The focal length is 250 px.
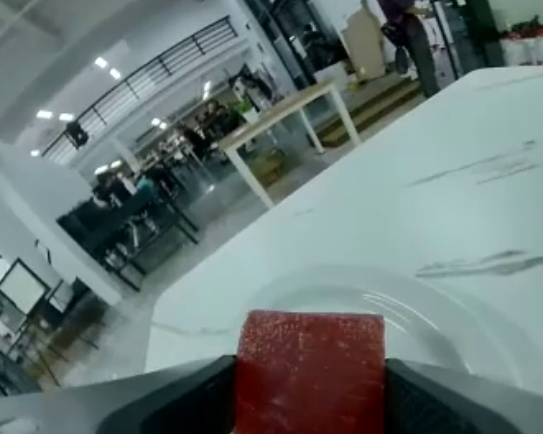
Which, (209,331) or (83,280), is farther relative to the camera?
(83,280)

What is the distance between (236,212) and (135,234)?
1.613 meters

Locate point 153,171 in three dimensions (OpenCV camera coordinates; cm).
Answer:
(-265.8, -103.8, 552.8)

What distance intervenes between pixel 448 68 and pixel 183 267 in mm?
4025

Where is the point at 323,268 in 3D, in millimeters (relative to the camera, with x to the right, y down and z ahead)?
(43, 43, 200)

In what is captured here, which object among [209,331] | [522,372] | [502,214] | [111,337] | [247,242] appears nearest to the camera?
[522,372]

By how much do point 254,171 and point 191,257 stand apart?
1.293 meters

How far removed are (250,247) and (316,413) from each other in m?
0.239

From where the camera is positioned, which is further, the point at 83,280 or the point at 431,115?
the point at 83,280

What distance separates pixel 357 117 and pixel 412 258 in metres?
3.252

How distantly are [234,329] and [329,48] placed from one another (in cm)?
581.6

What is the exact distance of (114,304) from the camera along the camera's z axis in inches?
133.99

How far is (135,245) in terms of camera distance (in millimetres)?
3367

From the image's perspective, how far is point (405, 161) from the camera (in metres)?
0.262

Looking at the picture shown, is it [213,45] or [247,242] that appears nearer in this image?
[247,242]

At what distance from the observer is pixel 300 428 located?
66 mm

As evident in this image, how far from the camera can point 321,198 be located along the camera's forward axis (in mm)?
299

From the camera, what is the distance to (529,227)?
0.375ft

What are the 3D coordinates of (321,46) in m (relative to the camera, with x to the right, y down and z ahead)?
(0.927, -3.580, 4.673)

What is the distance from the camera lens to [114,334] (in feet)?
8.716

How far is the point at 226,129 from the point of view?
18.747 feet

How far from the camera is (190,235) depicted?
324.3 centimetres

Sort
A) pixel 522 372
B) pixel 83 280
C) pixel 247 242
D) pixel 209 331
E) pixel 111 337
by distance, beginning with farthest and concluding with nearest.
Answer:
pixel 83 280
pixel 111 337
pixel 247 242
pixel 209 331
pixel 522 372
